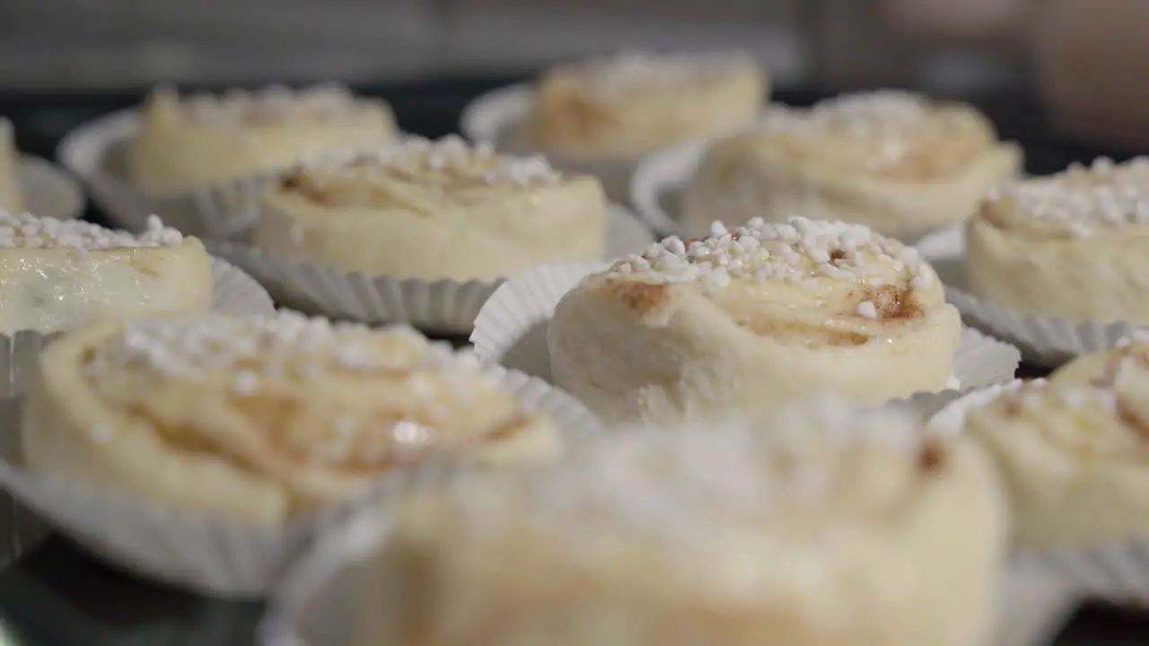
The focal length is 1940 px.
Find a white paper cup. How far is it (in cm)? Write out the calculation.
Pixel: (554, 281)
Edges: (480, 313), (1013, 372)
Size in pixels = √((1013 - 480)² + (372 - 313)²) = 536 px
Real size ≈ 11.4 cm
Depth = focal length × real size / size in pixels = 1940 × 11.4 / 536 = 41.3 cm
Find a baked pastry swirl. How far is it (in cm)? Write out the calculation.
Pixel: (262, 414)
Edges: (28, 409), (556, 432)
Size in pixels = √((556 - 28)² + (432 - 409)²) = 529 px
Real size ≈ 8.7 cm
Depth = focal length × real size / size in pixels = 1940 × 8.7 / 529 = 31.9 cm
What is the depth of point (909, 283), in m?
0.39
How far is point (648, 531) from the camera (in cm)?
26.5
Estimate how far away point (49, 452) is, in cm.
32.1
